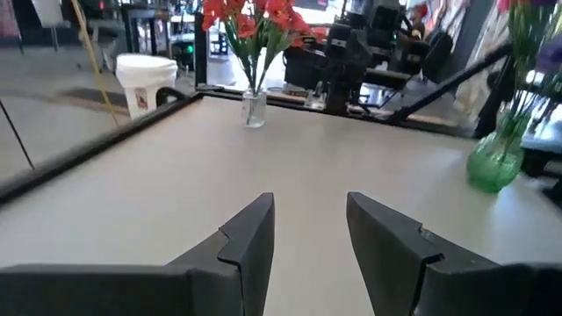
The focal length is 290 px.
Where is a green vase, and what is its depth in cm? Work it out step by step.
Location: (494, 161)
Edge pixels: (489, 192), (502, 119)
Size in the image = sqrt((502 - 489)^2 + (192 - 119)^2) = 74 px
Real size ≈ 12.3 cm
Depth = focal length * real size / size in the image = 290 * 12.3 / 74 = 48.2 cm
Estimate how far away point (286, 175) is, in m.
0.448
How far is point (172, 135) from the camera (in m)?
0.519
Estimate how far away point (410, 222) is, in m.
0.079
